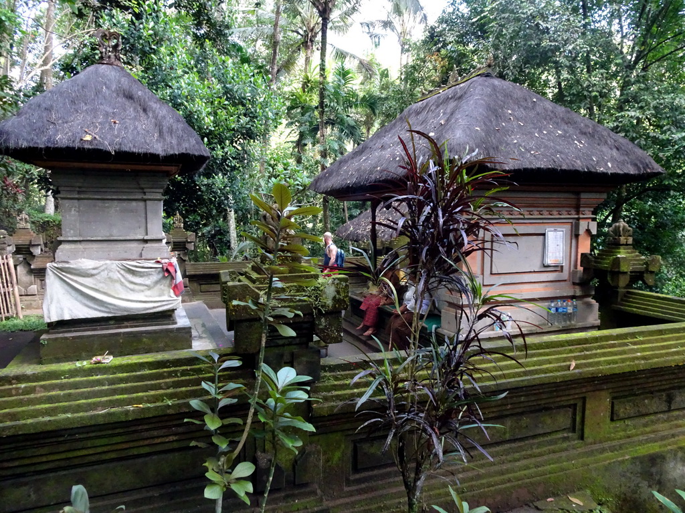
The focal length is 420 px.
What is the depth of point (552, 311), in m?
5.646
